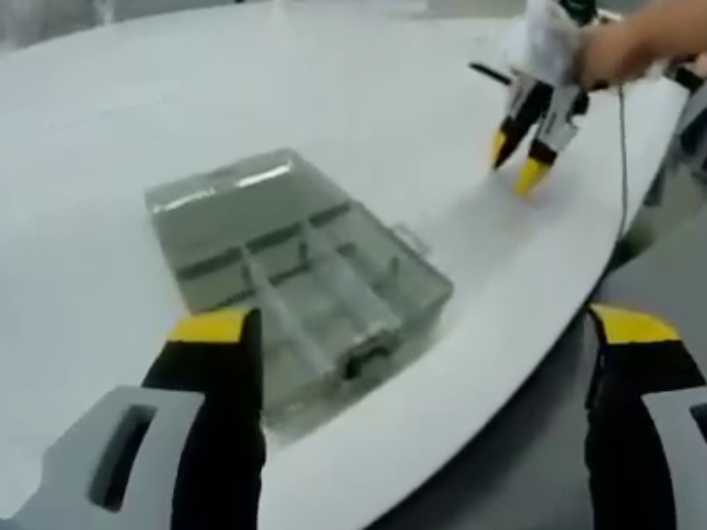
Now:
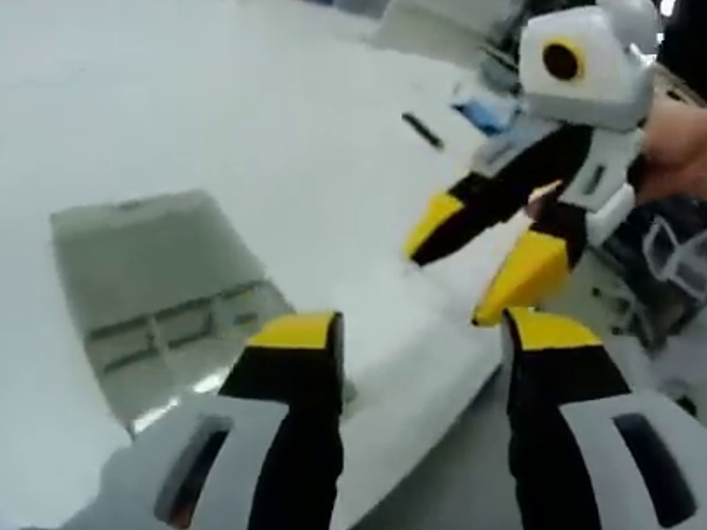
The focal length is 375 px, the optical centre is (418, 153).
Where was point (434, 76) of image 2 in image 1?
[491, 28]
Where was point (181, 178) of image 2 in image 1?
[263, 147]
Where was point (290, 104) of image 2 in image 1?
[356, 75]
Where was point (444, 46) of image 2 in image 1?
[497, 3]
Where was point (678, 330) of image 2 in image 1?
out of view
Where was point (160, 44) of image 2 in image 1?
[223, 58]
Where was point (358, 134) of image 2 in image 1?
[427, 86]
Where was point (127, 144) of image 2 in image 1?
[208, 133]
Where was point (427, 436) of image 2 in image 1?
[532, 336]
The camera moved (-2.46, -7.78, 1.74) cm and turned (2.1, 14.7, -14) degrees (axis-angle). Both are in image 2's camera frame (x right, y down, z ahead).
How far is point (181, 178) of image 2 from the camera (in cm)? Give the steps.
Match in image 1: (263, 147)
Lens distortion: too large to triangulate
Estimated depth: about 34.8 cm
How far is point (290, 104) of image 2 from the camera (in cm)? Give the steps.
Match in image 1: (356, 75)
Lens distortion: small
Corrected for the turn = (356, 75) rotated by (-2.1, -14.7, 14) degrees = (274, 58)
Shift in y = 58 - 104 = -46 px
Pixels from centre = 58 - 153 = -95 px
Depth = (focal length * move down - pixels from centre * move ahead) / shift = (375 * (-7.78) - (-95) * 1.74) / (-46) = (-2917.5 - (-165.3)) / (-46) = -2752.2 / (-46) = 59.8 cm
